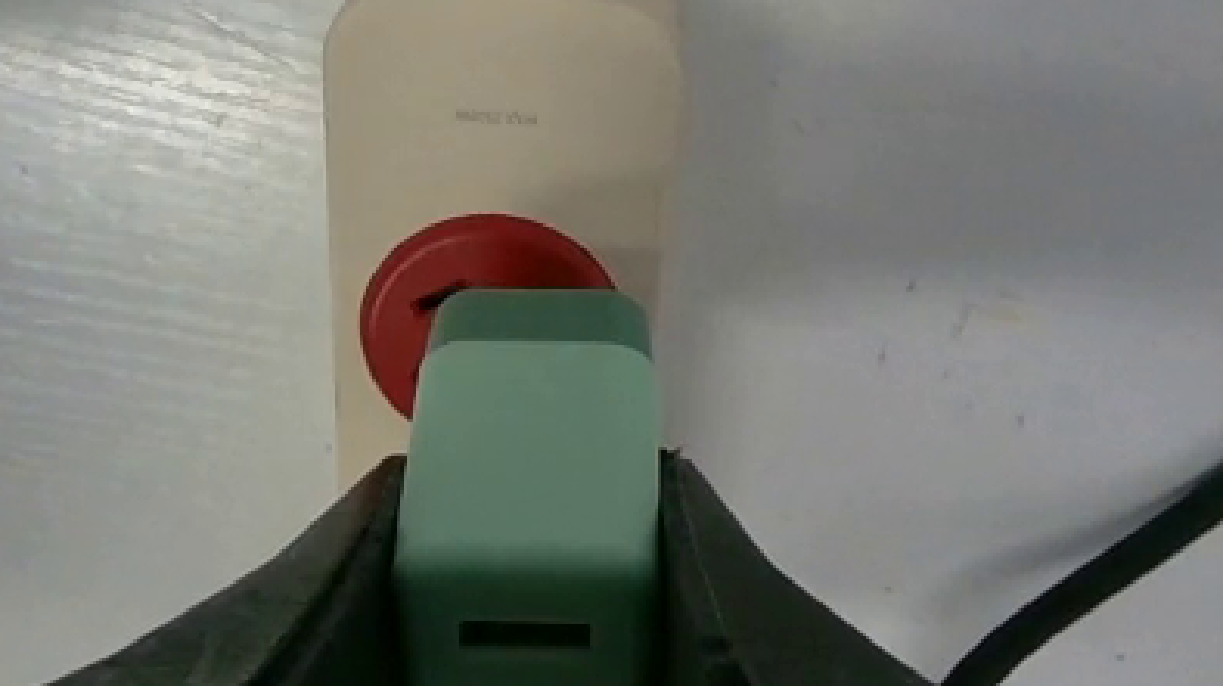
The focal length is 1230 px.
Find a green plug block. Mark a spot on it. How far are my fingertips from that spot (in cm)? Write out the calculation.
Where the fingertips would meet: at (537, 481), depth ≈ 14.9 cm
Green plug block: at (532, 476), depth ≈ 12.3 cm
Ahead = object depth - fingertip depth = 12.3 - 14.9 = -2.6 cm
Right of the fingertips ≈ 0.0 cm
Down from the fingertips ≈ -0.4 cm
Distance = sqrt(ahead^2 + right^2 + down^2) = sqrt((-2.6)^2 + 0.0^2 + (-0.4)^2) = 2.6 cm
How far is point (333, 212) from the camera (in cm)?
16.3
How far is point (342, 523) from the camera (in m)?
0.118
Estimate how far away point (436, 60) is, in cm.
15.2
